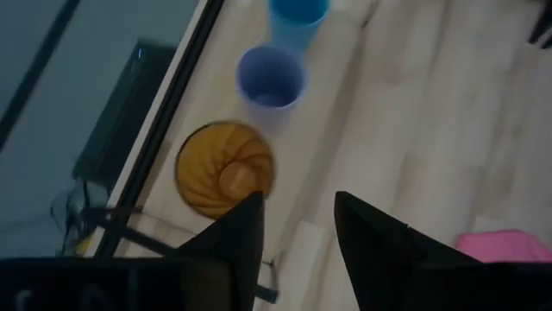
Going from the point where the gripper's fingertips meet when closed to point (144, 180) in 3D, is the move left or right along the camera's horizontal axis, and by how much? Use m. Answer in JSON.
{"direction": "left", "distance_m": 0.211}

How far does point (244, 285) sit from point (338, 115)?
1.378 ft

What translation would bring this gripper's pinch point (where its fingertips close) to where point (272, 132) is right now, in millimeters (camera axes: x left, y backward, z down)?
(18, -297, -56)

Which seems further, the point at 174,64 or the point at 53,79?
the point at 53,79

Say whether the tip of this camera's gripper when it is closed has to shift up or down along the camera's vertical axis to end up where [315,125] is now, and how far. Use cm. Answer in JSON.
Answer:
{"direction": "up", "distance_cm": 6.7}

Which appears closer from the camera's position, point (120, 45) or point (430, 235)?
point (430, 235)

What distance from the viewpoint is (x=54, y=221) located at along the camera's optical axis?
3.746ft

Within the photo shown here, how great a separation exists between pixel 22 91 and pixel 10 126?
0.16 meters

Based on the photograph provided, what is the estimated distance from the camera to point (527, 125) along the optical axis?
48.0 cm

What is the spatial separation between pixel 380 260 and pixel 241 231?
3.6 cm

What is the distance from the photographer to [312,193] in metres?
0.44

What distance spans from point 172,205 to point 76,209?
1.05m

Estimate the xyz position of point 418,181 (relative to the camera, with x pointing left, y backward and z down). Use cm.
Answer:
(-23.1, -45.5, 3.9)

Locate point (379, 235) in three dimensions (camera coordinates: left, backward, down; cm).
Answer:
(-2.5, -7.0, 1.9)

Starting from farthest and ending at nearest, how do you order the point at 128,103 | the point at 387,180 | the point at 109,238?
the point at 128,103 > the point at 387,180 > the point at 109,238

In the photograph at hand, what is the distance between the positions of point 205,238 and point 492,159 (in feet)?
1.81

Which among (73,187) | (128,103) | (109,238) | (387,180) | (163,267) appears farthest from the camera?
(73,187)

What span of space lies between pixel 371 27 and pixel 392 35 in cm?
4.0

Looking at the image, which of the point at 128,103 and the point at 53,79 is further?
the point at 53,79

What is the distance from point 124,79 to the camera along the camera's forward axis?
77.5 cm

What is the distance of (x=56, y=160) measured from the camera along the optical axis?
46.36 inches

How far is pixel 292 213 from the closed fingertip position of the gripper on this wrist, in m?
0.29

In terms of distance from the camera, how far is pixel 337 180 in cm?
44.8

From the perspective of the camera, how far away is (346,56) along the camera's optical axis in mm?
431

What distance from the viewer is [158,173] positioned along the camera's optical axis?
0.42 metres

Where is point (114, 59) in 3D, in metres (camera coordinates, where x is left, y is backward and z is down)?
(0.741, -1.253, -0.447)

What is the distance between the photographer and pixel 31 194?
1155 millimetres
